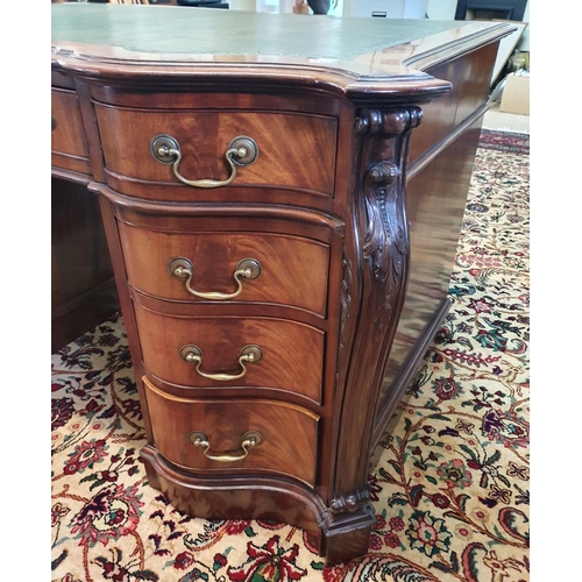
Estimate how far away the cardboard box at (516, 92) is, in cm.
416.8
